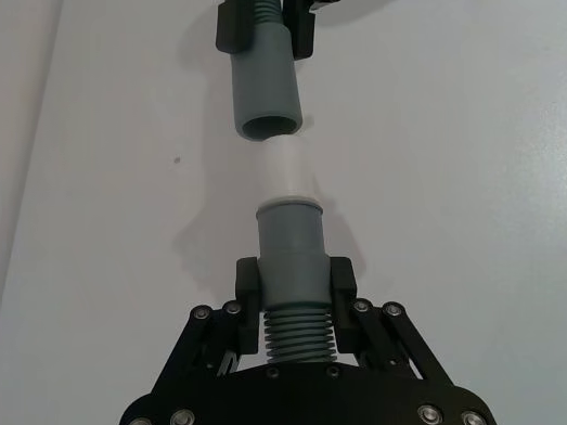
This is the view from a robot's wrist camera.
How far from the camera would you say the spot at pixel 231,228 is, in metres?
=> 0.331 metres.
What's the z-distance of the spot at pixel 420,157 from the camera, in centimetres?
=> 32.3 centimetres.
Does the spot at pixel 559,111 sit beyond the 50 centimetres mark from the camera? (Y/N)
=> N.
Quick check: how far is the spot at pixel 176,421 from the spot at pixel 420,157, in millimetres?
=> 270 millimetres.
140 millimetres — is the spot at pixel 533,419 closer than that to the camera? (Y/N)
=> N.
